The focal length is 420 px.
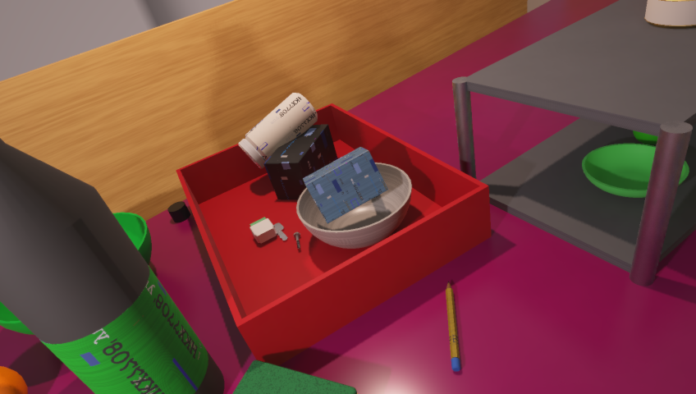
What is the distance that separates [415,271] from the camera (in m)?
0.463

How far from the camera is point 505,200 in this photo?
53.4cm

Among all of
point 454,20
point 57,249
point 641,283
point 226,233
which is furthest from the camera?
point 454,20

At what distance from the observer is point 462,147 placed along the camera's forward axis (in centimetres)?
53.0

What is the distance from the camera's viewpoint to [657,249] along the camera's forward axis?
37.4cm

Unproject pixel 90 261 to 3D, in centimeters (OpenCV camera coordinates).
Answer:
(-17.4, 4.4, 28.2)

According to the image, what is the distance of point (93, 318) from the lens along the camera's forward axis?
0.292 m

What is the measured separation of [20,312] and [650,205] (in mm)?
486

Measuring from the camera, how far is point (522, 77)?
1.492 feet

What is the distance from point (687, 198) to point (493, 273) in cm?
23.5

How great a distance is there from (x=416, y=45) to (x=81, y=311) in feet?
3.670

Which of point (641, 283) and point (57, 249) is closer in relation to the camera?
point (57, 249)

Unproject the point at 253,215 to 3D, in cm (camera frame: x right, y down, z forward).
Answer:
(-15.0, 2.9, 65.8)

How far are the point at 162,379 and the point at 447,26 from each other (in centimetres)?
121.6

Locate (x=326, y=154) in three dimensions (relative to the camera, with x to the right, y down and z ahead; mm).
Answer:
(-37, -71, 702)

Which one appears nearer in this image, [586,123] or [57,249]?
[57,249]

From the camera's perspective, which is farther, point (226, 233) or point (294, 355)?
point (226, 233)

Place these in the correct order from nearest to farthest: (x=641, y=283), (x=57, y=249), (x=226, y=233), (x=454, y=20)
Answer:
(x=57, y=249), (x=641, y=283), (x=226, y=233), (x=454, y=20)

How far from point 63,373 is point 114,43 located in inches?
22.04

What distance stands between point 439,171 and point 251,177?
36.8 centimetres

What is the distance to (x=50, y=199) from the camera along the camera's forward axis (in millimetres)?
266

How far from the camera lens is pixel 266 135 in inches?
26.12

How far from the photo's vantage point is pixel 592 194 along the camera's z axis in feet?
1.655
